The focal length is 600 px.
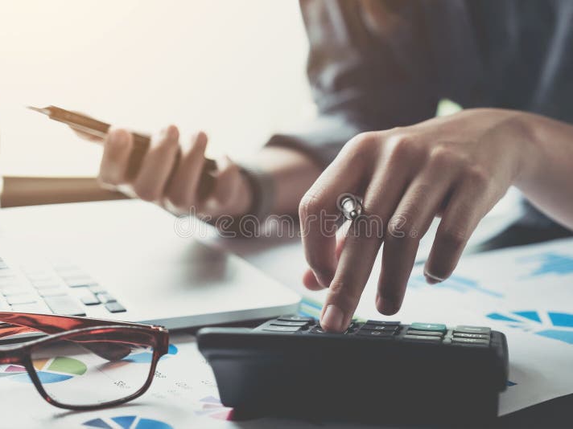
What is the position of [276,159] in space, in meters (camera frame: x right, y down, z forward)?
(-0.01, -0.07, 0.74)

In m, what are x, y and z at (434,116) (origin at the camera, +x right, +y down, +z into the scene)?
(0.22, -0.14, 0.87)

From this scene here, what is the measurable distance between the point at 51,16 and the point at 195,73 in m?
0.27

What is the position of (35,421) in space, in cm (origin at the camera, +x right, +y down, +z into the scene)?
(-11, 9, 27)

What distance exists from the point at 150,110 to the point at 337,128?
0.37 m

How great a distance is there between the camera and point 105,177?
23.3 inches

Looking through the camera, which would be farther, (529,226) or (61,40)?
(61,40)

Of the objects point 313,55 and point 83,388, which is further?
point 313,55

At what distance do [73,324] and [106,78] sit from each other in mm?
677

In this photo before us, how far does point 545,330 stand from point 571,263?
195 millimetres

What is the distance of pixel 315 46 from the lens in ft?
2.93

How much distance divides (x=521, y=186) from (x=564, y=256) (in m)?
0.12

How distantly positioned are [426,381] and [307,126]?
0.57m

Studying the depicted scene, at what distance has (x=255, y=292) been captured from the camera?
44 centimetres

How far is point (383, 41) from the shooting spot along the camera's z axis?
850 mm

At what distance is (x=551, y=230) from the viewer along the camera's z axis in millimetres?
687

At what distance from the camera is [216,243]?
654 millimetres

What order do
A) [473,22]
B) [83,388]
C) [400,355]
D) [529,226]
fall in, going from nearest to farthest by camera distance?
1. [400,355]
2. [83,388]
3. [529,226]
4. [473,22]

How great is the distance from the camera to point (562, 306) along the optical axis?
447mm

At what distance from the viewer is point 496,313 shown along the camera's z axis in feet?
1.41

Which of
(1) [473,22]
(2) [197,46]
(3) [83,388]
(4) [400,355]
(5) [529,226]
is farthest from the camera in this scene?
(2) [197,46]

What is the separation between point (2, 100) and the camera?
0.68 meters
